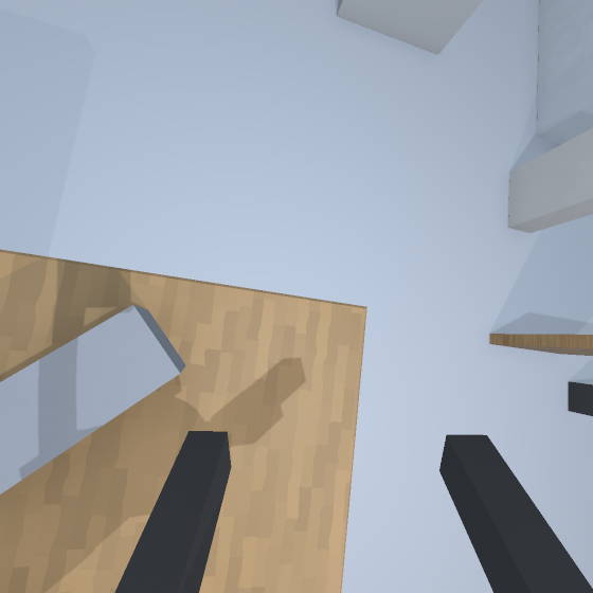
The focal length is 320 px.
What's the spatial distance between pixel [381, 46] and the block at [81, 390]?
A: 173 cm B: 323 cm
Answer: A
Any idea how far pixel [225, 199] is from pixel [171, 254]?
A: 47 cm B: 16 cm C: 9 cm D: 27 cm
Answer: D
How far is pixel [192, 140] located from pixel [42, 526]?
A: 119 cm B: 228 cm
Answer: A
